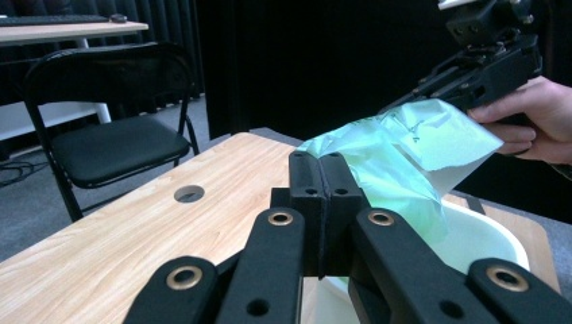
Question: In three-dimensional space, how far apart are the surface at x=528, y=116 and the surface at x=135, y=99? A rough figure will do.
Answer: The surface at x=528, y=116 and the surface at x=135, y=99 sit about 89cm from each other.

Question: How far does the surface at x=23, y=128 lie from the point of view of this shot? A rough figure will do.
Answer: The surface at x=23, y=128 sits 148cm from the camera.

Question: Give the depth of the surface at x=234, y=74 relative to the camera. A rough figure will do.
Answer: The surface at x=234, y=74 has a depth from the camera of 141cm.

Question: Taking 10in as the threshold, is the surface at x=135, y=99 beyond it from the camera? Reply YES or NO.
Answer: YES

